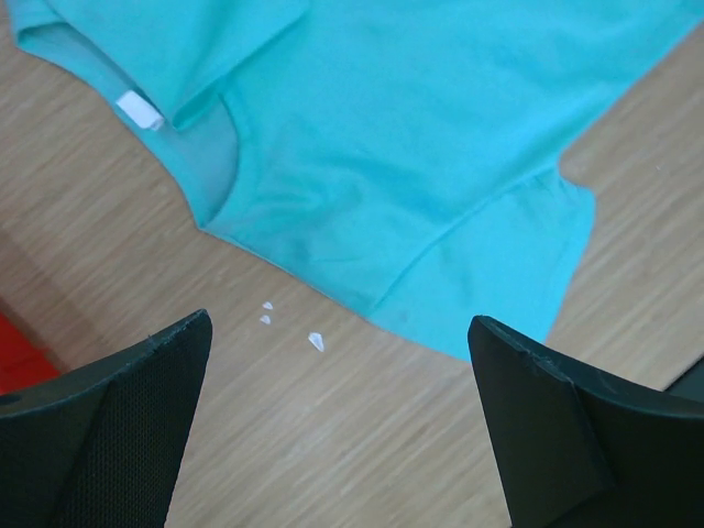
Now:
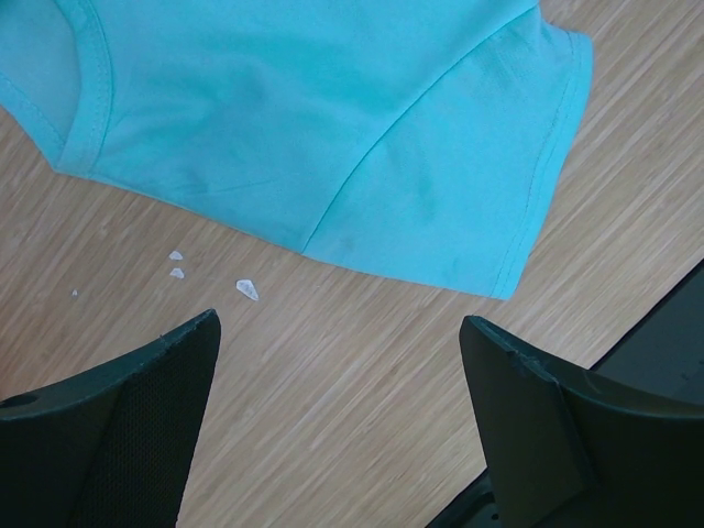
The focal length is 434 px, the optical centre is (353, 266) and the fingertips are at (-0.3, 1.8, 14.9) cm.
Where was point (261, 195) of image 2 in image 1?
[346, 268]
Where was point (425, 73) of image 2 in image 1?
[474, 200]
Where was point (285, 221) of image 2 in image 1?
[359, 290]
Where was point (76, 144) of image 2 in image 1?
[224, 213]
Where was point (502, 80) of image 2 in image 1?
[530, 213]
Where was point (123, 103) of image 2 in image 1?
[262, 190]
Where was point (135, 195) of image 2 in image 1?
[250, 255]
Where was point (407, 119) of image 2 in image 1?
[458, 229]
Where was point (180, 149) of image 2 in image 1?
[295, 227]
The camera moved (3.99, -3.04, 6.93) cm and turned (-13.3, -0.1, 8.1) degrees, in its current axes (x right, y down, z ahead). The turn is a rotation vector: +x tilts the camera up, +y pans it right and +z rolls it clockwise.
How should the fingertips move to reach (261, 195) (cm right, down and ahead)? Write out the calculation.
Same point in image 1: (346, 268)
Lens distortion: small
With the camera's turn undone = (346, 268) rotated by (13.3, 0.1, -8.1) degrees = (340, 167)
Shift in x = 340 − 261 = 79 px
Pixels from centre = 340 − 353 = -13 px
Depth = (focal length × move right − pixels from centre × move ahead) ÷ shift = (434 × 3.99 − (-13) × 6.93) ÷ 79 = (1731.66 − (-90.09)) ÷ 79 = 1821.75 ÷ 79 = 23.1 cm
Right of the camera = (x − centre x) × depth ÷ focal length = (261 − 353) × 23.1 ÷ 434 = -4.9 cm
Down from the camera = (y − centre y) × depth ÷ focal length = (195 − 266) × 23.1 ÷ 434 = -3.8 cm
Offset = (right, down, depth) − fingertips = (-4.9, -3.8, 23.1) − (-0.3, 1.8, 14.9) = (-4.6, -5.6, 8.2) cm
If I closed now, would that point be between the fingertips? no
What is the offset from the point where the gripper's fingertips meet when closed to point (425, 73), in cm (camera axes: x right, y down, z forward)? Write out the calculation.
Same point in image 1: (474, 200)
Lens distortion: small
With the camera's turn undone = (474, 200) rotated by (13.3, 0.1, -8.1) degrees = (465, 73)
Shift in x = 465 − 425 = 40 px
Pixels from centre = 465 − 353 = 112 px
Depth = (focal length × move right − pixels from centre × move ahead) ÷ shift = (434 × 3.99 − 112 × 6.93) ÷ 40 = (1731.66 − 776.16) ÷ 40 = 955.5 ÷ 40 = 23.9 cm
Right of the camera = (x − centre x) × depth ÷ focal length = (425 − 353) × 23.9 ÷ 434 = 4.0 cm
Down from the camera = (y − centre y) × depth ÷ focal length = (73 − 266) × 23.9 ÷ 434 = -10.6 cm
Offset = (right, down, depth) − fingertips = (4.0, -10.6, 23.9) − (-0.3, 1.8, 14.9) = (4.3, -12.4, 9.0) cm
If I closed now, would that point be between the fingertips? no
